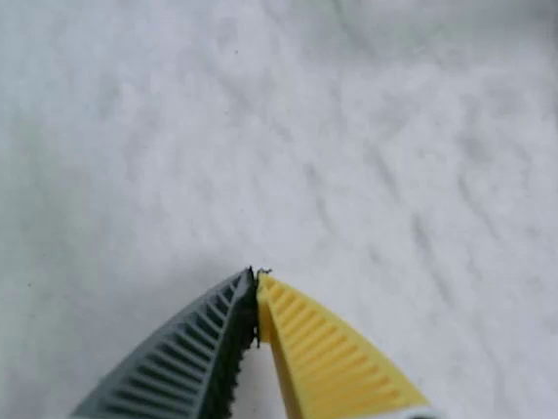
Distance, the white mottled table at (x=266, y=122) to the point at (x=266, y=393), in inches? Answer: Around 3.6 in
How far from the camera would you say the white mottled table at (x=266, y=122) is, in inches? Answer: Around 6.2 in
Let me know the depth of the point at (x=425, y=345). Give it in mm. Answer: Around 135 mm
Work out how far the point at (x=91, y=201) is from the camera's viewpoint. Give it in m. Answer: Around 0.165 m
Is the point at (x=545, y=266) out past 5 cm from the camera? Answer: Yes
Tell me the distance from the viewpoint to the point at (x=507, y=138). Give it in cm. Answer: Around 14.1 cm
